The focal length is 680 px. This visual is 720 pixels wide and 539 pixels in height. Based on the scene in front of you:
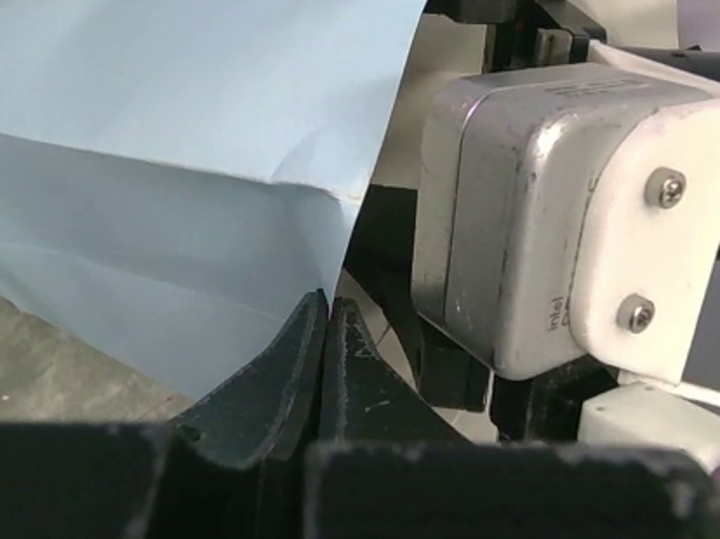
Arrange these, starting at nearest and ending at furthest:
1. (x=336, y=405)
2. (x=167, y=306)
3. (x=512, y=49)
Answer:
(x=336, y=405), (x=512, y=49), (x=167, y=306)

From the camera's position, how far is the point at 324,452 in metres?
0.036

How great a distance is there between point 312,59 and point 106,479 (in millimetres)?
128

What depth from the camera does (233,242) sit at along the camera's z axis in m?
0.159

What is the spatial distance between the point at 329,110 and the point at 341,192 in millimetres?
22

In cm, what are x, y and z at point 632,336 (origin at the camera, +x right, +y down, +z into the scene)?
(4.0, 1.0, 10.2)

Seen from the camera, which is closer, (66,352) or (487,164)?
(487,164)

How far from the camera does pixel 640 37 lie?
0.705 feet

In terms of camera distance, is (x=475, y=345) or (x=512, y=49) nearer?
(x=475, y=345)

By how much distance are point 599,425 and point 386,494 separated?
7.8 cm

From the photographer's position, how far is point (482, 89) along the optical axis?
95mm

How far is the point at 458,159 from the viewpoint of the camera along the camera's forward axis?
0.312ft

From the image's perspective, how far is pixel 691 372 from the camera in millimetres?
647

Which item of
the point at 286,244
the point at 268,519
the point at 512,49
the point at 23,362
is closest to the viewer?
the point at 268,519

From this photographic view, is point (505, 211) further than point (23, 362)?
No

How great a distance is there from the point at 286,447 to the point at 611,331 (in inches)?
2.06

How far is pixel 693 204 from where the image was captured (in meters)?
0.098

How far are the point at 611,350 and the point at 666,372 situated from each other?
0.016m

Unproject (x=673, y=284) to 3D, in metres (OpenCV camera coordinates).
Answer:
(0.047, 0.002, 0.102)

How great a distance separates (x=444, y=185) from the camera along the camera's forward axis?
0.325 ft

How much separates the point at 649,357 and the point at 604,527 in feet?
0.267

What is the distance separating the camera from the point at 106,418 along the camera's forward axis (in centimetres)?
35.9

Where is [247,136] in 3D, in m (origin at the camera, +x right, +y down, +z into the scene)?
(-0.024, -0.029, 0.145)
